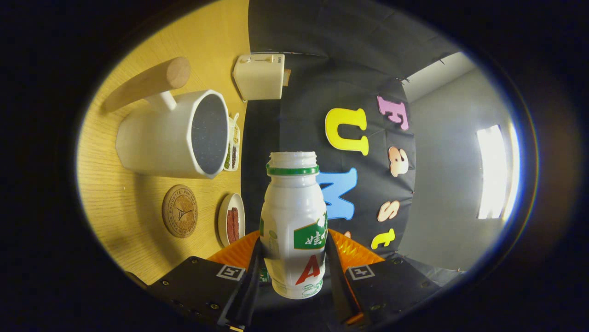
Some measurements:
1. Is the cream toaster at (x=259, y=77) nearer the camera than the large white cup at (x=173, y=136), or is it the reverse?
the large white cup
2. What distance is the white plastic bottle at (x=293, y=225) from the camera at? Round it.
0.10 metres
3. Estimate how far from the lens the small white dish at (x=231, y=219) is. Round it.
0.35 metres
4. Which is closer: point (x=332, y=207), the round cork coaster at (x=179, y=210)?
the round cork coaster at (x=179, y=210)
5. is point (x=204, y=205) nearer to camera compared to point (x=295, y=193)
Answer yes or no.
no
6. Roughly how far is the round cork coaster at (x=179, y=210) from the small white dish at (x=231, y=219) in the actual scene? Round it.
0.20 metres
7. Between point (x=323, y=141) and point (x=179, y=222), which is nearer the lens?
point (x=179, y=222)
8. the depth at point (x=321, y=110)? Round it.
0.76 metres
